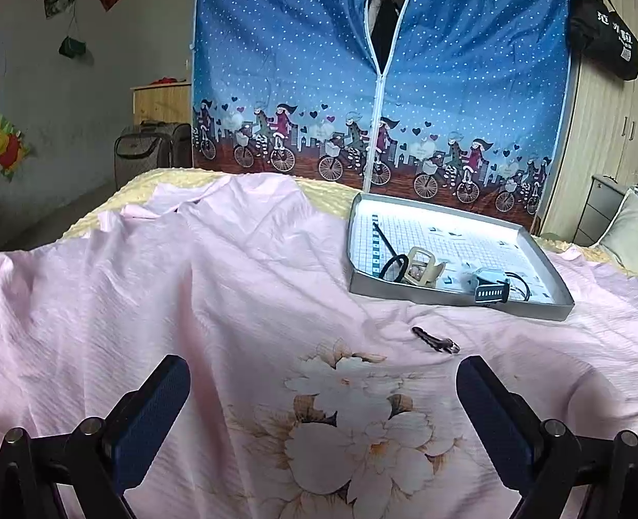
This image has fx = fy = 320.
distance from camera to the pink sheet at [111, 306]?
250 millimeters

Tell me the distance from the viewpoint to pixel [370, 61].
967 millimeters

The pink sheet at [111, 306] is how far from the thin dark stick at [382, 236]?
399 millimeters

Can you measure pixel [502, 191] to pixel [558, 162]?
345 millimeters

distance camera the thin dark stick at [382, 236]
504 millimeters

